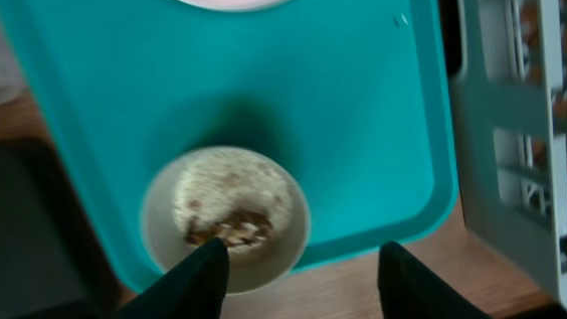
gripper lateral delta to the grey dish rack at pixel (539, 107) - Right 13.6 centimeters
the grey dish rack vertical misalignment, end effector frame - Up 0.6 centimeters
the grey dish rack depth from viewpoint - 18.7 centimeters
